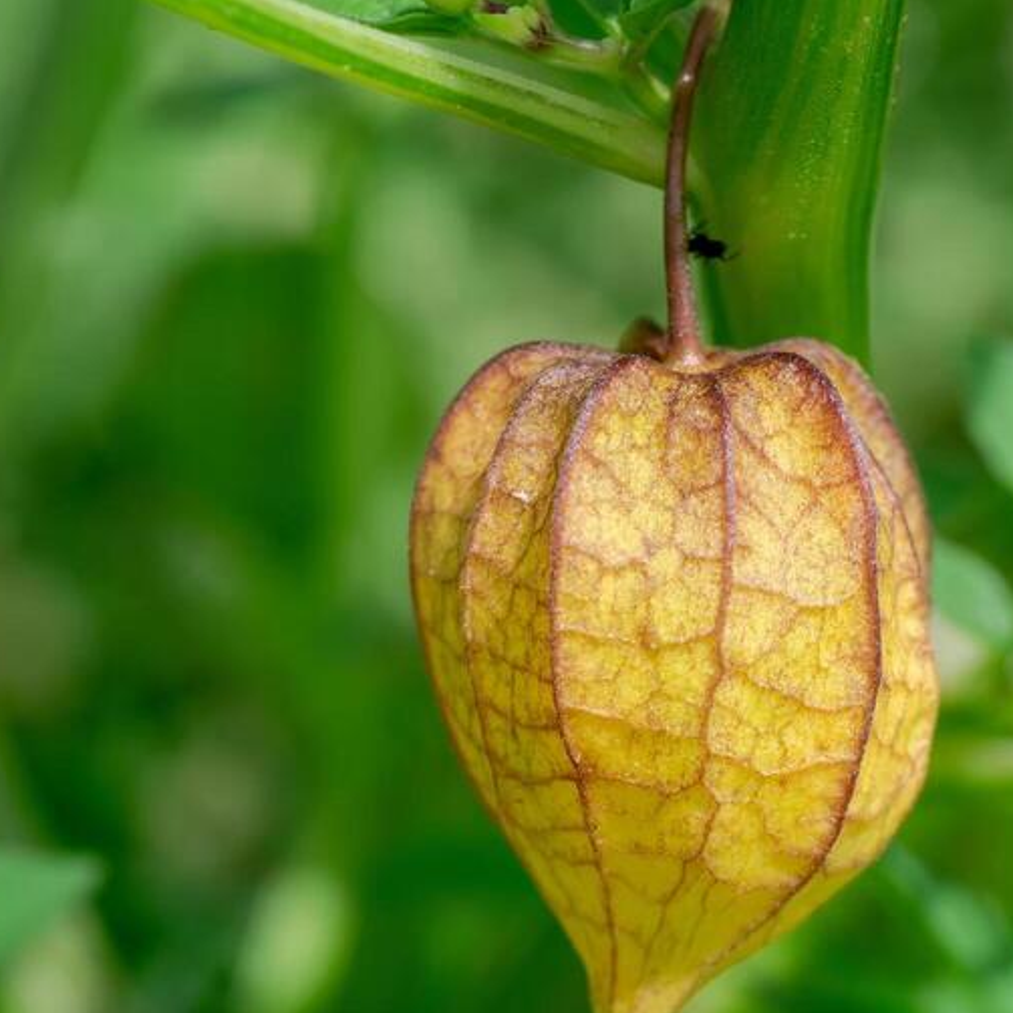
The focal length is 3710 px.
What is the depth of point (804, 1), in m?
0.159
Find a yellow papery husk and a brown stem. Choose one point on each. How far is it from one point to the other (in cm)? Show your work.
Yellow papery husk: pixel (677, 643), depth ≈ 16.2 cm
Brown stem: pixel (675, 198), depth ≈ 16.3 cm
Offset across the image ≈ 2.0 cm
Depth offset = 16.3 − 16.2 = 0.1 cm
Straight-line distance = √(offset across the image² + depth offset²) = √(2.0² + 0.1²) = 2.0 cm
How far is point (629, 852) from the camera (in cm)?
16.6
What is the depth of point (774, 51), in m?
0.160
